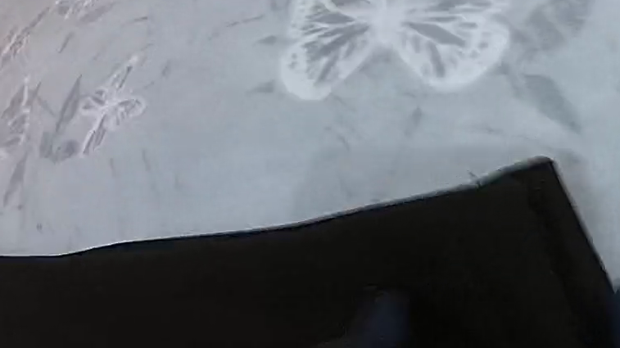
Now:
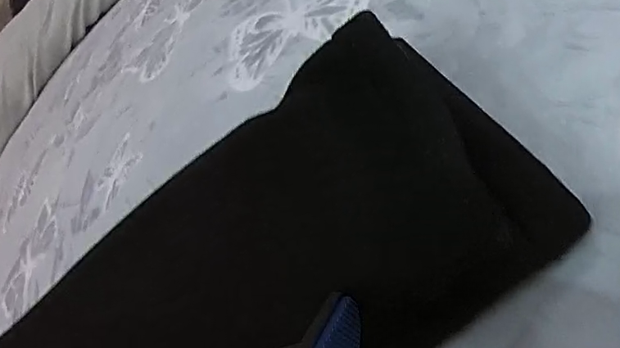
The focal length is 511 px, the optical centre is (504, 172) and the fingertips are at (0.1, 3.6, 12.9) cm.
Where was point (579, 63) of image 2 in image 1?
out of view
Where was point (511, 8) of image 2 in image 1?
out of view
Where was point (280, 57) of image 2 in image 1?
[358, 73]
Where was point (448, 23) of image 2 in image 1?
[613, 159]
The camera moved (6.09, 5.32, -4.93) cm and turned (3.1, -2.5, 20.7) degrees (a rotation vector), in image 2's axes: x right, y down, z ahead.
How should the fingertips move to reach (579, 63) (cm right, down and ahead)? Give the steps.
Same point in image 1: out of view, so can't triangulate
Depth ≈ 16.7 cm
Right of the camera = (x − centre x) × depth / focal length = (579 − 504) × 16.7 / 511 = 2.5 cm
Down from the camera = (y − centre y) × depth / focal length = (63 − 172) × 16.7 / 511 = -3.6 cm
From the fingertips = (right, down, depth) − fingertips = (2.5, -3.6, 16.7) − (0.1, 3.6, 12.9) = (2.4, -7.2, 3.8) cm
Between the fingers? no
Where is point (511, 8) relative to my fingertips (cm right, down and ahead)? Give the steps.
Same point in image 1: out of view, so can't triangulate
Depth ≈ 19.4 cm
Right of the camera ≈ 0.3 cm
Down from the camera ≈ -6.5 cm
From the fingertips = (right, down, depth) − fingertips = (0.3, -6.5, 19.4) − (0.1, 3.6, 12.9) = (0.2, -10.1, 6.5) cm
Between the fingers? no
